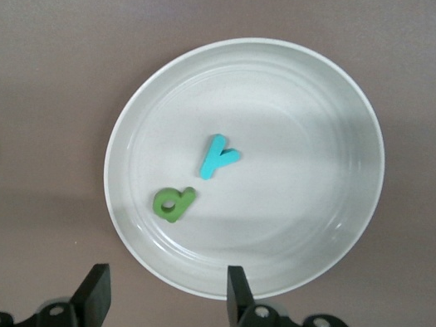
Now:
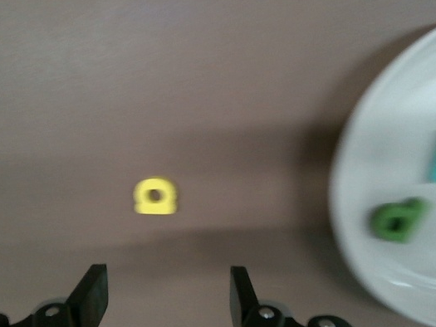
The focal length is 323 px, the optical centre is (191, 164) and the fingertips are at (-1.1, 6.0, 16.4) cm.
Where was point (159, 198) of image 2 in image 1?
out of view
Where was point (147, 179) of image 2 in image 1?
out of view
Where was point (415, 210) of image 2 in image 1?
[185, 197]
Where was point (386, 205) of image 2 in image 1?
[167, 189]
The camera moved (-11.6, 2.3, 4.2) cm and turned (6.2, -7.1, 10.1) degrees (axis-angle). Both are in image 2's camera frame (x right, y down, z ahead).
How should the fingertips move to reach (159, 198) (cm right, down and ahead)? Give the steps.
Match in image 1: out of view, so can't triangulate
Depth by eye ≈ 22.0 cm
Right of the camera = (x - centre x) * depth / focal length = (159 - 191) * 22.0 / 323 = -2.2 cm
Down from the camera = (y - centre y) * depth / focal length = (198 - 164) * 22.0 / 323 = 2.3 cm
Offset = (right, down, depth) - fingertips = (-2.2, 2.3, 22.0) - (-1.1, 6.0, 16.4) = (-1.1, -3.7, 5.6) cm
Between the fingers? no
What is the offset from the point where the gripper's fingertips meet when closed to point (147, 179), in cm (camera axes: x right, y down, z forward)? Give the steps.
Match in image 1: out of view, so can't triangulate
Depth by eye ≈ 21.8 cm
Right of the camera = (x - centre x) * depth / focal length = (147 - 191) * 21.8 / 323 = -3.0 cm
Down from the camera = (y - centre y) * depth / focal length = (179 - 164) * 21.8 / 323 = 1.0 cm
Offset = (right, down, depth) - fingertips = (-3.0, 1.0, 21.8) - (-1.1, 6.0, 16.4) = (-1.9, -5.0, 5.4) cm
Between the fingers? no
